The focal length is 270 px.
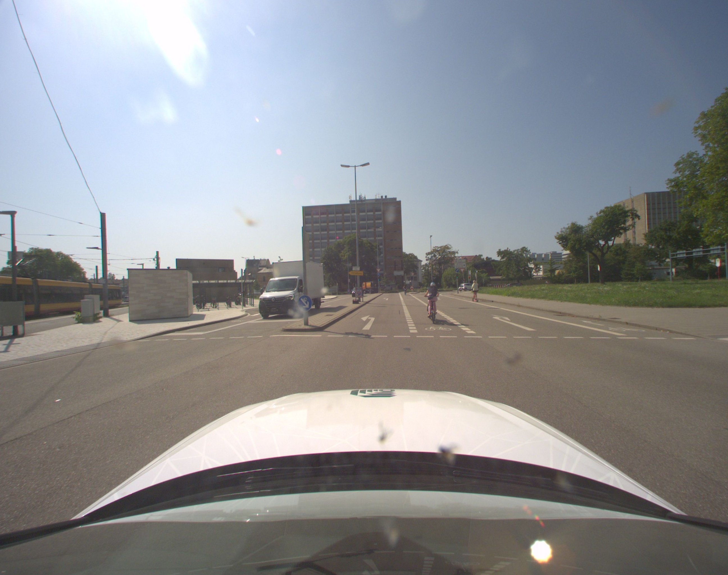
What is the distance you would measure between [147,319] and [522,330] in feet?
61.0

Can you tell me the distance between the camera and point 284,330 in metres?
9.60

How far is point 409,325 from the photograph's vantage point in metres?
10.4

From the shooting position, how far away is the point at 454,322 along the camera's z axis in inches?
437

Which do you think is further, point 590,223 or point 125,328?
point 590,223

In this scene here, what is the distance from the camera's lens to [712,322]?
895 centimetres

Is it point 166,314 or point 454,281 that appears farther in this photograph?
point 454,281

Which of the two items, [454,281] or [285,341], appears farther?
[454,281]

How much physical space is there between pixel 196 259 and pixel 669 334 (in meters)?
57.0

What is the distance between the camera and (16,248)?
10.3 m

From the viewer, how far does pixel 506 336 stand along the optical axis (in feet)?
26.2

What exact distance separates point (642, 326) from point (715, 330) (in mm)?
1565

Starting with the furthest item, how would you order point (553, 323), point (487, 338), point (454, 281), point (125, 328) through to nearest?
1. point (454, 281)
2. point (125, 328)
3. point (553, 323)
4. point (487, 338)

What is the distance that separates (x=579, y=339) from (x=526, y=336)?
1.23 metres

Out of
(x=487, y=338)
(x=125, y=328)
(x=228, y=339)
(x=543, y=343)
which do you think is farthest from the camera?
(x=125, y=328)

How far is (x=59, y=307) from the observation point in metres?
25.7

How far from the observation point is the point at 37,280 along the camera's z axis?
75.3 ft

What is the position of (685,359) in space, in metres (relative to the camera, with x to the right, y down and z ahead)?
(6.24, 1.43, 5.37)

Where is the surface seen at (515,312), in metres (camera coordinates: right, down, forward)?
(7.94, 1.41, 14.79)

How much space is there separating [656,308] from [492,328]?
10061mm

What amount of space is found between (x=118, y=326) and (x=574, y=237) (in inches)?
1924

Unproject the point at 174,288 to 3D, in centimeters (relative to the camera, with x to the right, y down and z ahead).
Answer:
(-1138, 14, 1594)

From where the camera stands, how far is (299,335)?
8.61m
